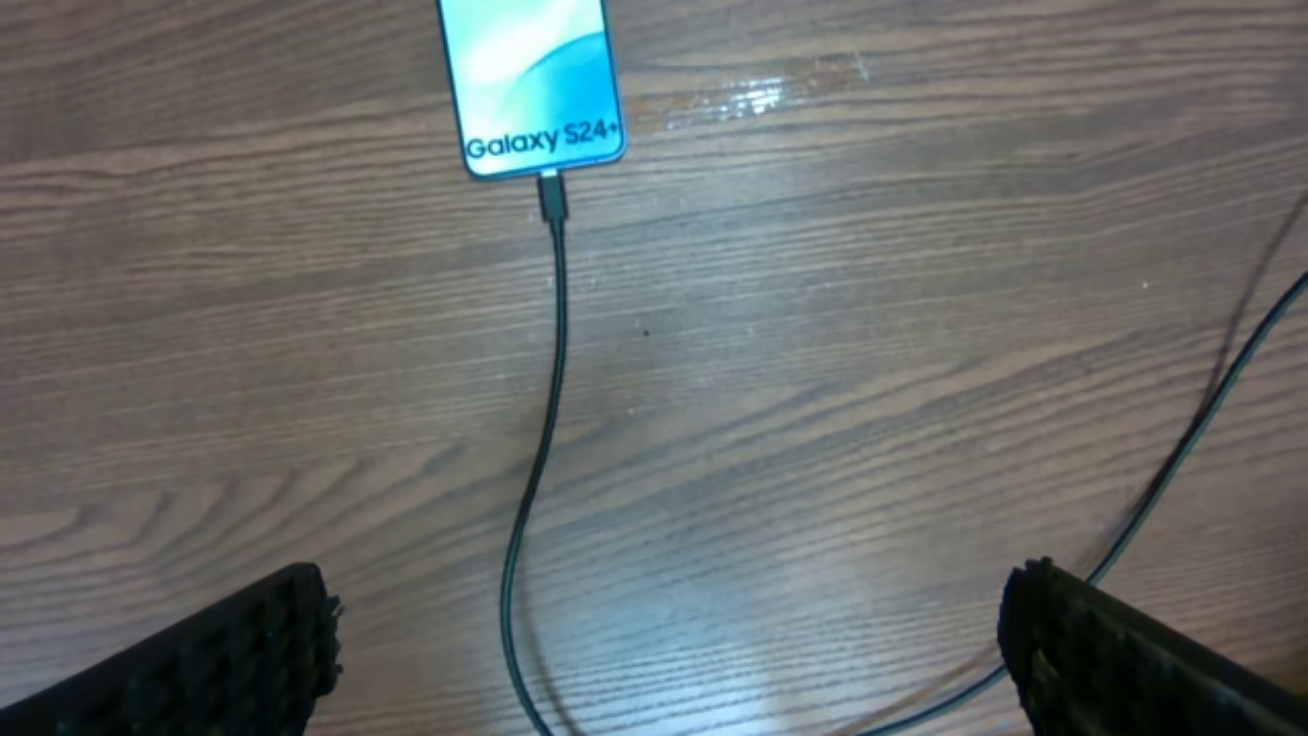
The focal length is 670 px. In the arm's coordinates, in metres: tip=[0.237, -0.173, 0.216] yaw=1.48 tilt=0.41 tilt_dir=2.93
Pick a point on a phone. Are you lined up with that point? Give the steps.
Phone: at (528, 52)
Where the gripper would land: (628, 417)
Error right in the picture ≈ -0.046 m
Error up in the picture ≈ 0.166 m
Picture right, in the arm's axes = (cos(yaw), sin(yaw)) = (cos(1.48), sin(1.48)) = (0.091, 0.996)
Picture up, in the arm's axes = (-sin(yaw), cos(yaw)) = (-0.996, 0.091)
Move = error right × picture right + error up × picture up = -0.046 × (0.091, 0.996) + 0.166 × (-0.996, 0.091) = (-0.170, -0.031) m
Target = tip + move = (0.237, -0.173) + (-0.170, -0.031) = (0.067, -0.204) m
Distance to move = √((-0.170)² + (-0.031)²) = 0.173 m
Lined up (within 0.02 m)? 0.173 ≥ 0.02, so no
